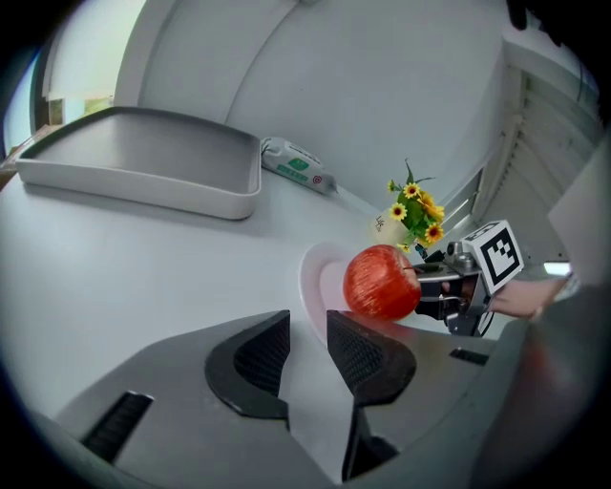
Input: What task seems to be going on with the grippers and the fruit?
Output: Handling an apple over a plate
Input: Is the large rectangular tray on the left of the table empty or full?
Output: The tray is empty.
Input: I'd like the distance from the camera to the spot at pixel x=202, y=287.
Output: Somewhere near 87 mm.
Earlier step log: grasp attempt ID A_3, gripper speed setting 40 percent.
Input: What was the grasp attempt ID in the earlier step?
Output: A_3
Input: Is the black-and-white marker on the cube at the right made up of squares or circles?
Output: Squares
